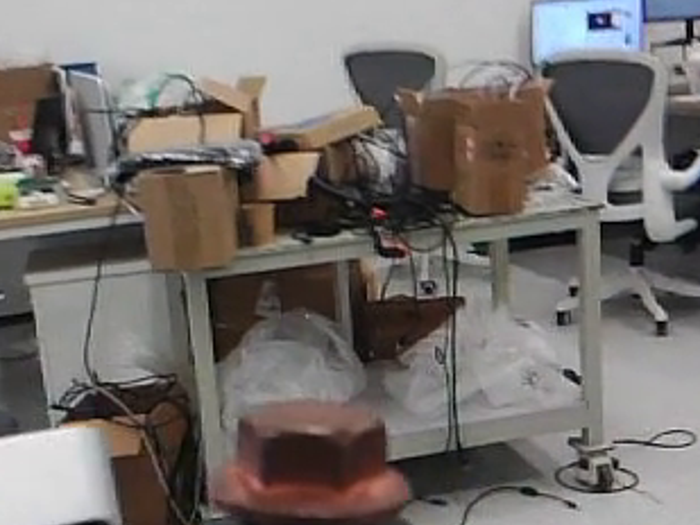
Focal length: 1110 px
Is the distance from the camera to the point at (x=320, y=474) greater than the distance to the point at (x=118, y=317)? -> no
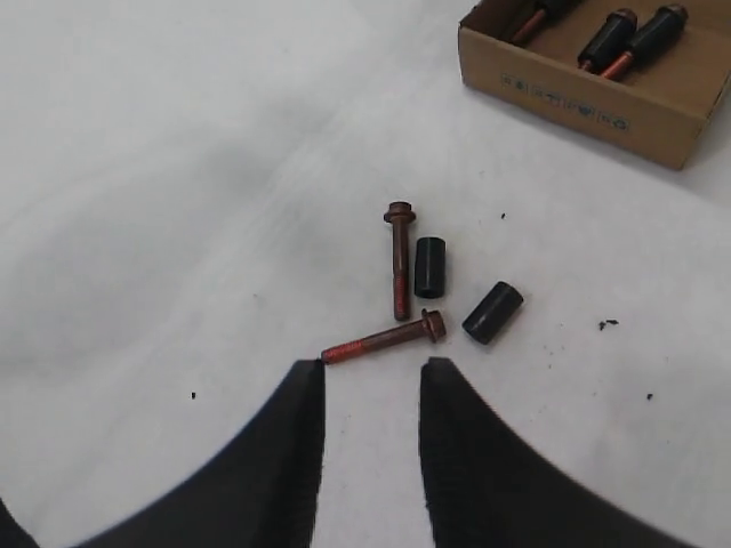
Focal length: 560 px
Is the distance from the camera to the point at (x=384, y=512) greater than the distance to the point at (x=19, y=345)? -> no
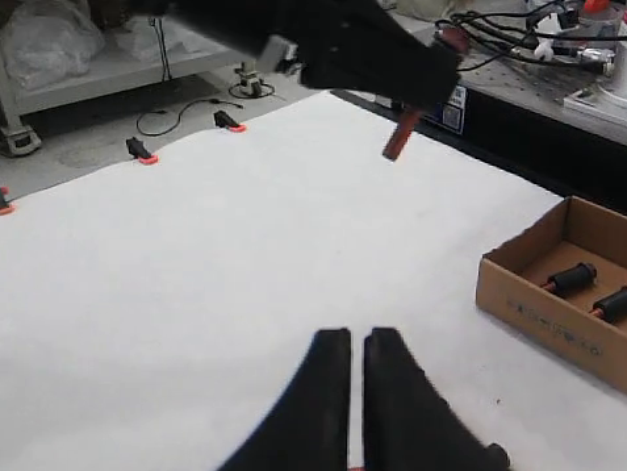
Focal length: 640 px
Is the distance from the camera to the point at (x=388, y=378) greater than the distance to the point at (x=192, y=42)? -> no
